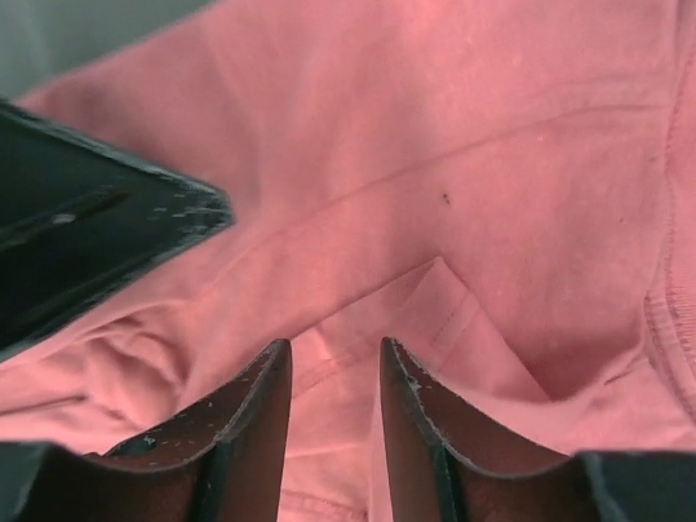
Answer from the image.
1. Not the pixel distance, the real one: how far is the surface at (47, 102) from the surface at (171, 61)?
5.9 cm.
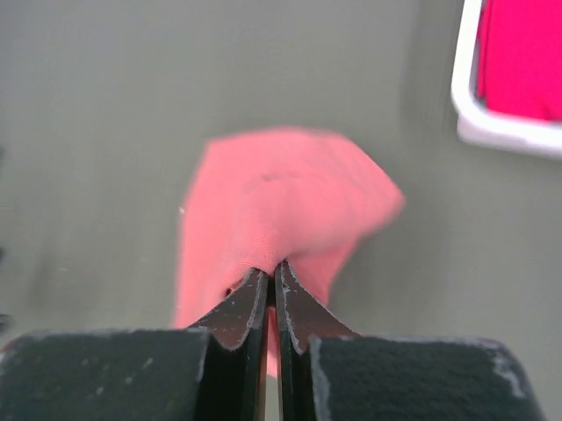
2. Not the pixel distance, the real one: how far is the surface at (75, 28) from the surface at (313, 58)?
33.9 cm.
